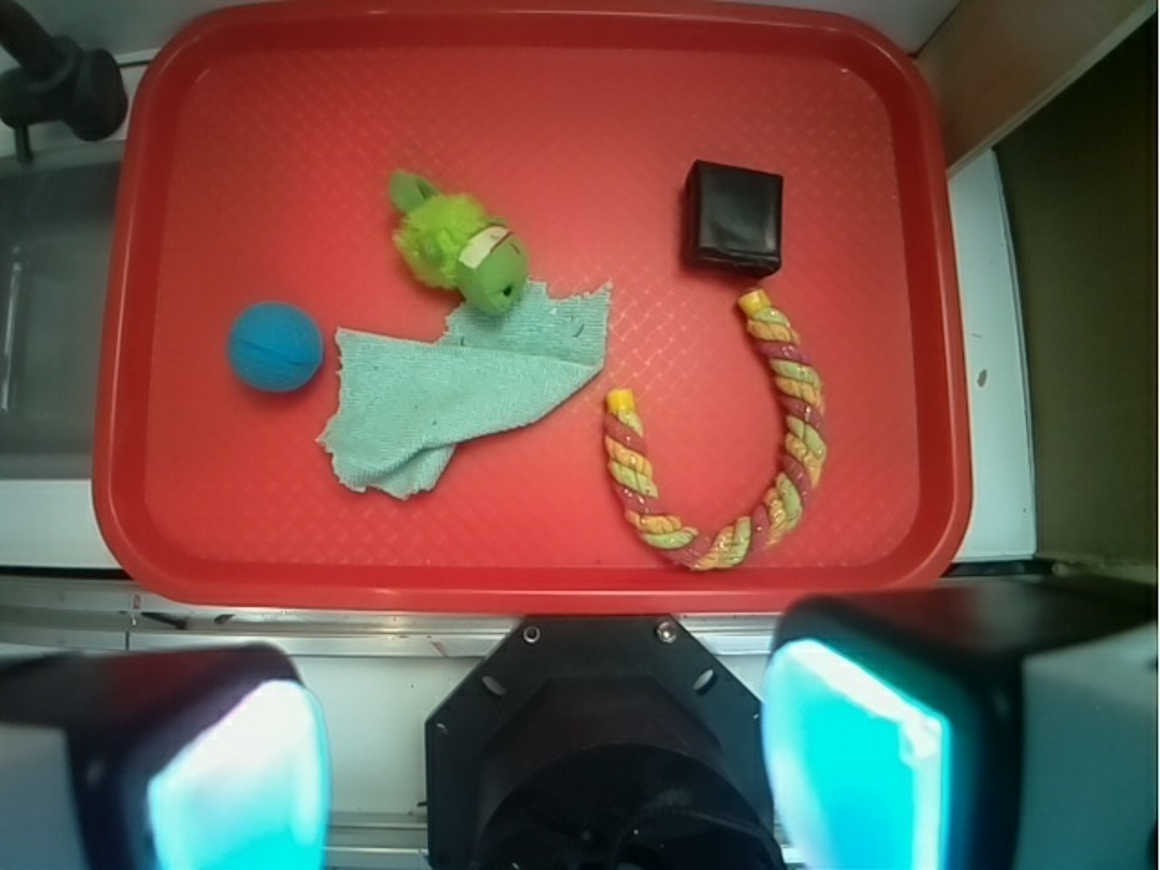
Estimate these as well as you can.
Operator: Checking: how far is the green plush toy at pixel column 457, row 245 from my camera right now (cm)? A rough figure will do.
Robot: Close to 25 centimetres.
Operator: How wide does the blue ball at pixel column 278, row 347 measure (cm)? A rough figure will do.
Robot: The blue ball at pixel column 278, row 347: about 4 centimetres.
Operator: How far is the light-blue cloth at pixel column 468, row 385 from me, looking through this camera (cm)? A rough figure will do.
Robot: Approximately 26 centimetres.
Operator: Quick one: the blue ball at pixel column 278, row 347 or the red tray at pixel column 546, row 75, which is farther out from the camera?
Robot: The red tray is farther.
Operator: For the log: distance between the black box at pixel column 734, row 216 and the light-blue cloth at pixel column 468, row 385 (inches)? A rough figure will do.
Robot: Looks like 6 inches.
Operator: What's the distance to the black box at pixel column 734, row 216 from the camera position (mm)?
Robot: That's 263 millimetres.
